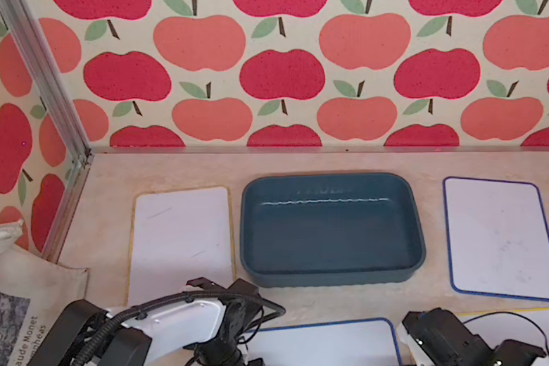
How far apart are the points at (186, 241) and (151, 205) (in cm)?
13.4
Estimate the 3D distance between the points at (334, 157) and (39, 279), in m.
0.677
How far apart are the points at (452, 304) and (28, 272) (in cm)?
78.9
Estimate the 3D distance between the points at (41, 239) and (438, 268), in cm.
84.7
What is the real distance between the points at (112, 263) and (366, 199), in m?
0.545
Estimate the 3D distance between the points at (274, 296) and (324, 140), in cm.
44.4
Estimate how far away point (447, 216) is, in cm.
110.9
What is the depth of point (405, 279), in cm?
100.5
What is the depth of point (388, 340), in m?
0.914
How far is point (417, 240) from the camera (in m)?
0.987
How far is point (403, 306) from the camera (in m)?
0.975
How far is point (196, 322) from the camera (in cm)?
61.0
